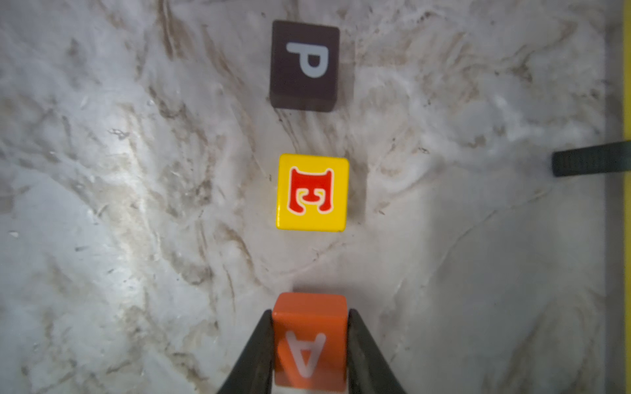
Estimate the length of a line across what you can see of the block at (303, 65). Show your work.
True span ≈ 2.8 cm
Endpoints: (271, 64), (338, 67)
Span in the image = sqrt((338 - 271)^2 + (67 - 64)^2) = 67 px
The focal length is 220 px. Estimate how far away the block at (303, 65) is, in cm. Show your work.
Depth = focal length * true span / span in the image = 220 * 2.8 / 67 = 9.2 cm
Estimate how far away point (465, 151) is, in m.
0.12
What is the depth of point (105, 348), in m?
0.10
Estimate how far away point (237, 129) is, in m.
0.10
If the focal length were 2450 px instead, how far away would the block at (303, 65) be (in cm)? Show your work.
Depth = focal length * true span / span in the image = 2450 * 2.8 / 67 = 102.4 cm
